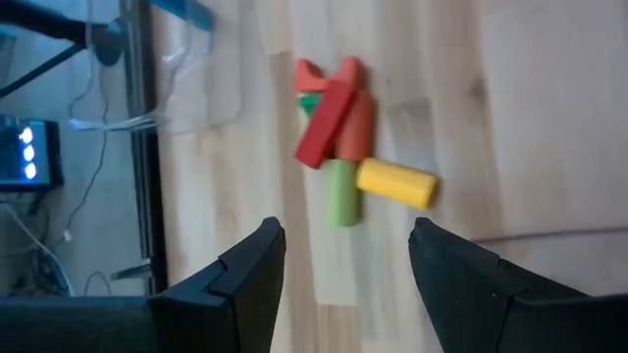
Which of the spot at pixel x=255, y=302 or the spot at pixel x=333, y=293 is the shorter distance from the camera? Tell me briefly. The spot at pixel x=255, y=302, I think.
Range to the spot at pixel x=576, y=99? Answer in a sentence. I'd say 8.9 inches.
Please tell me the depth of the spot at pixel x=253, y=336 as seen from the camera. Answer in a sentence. The camera is 2.8 inches from the spot at pixel x=253, y=336.
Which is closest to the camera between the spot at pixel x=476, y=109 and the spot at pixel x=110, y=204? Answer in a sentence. The spot at pixel x=476, y=109 is nearer the lens.
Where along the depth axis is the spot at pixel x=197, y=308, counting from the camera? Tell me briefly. 1.8 inches or so.
